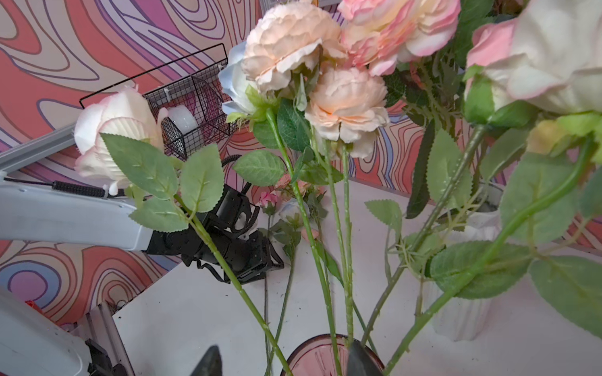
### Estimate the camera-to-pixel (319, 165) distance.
23.9 centimeters

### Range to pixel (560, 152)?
13.0 centimeters

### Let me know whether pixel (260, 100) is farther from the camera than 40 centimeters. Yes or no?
no

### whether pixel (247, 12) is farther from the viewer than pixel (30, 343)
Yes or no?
yes

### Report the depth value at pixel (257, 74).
19.7 centimeters

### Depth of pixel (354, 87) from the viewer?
20.3 centimeters

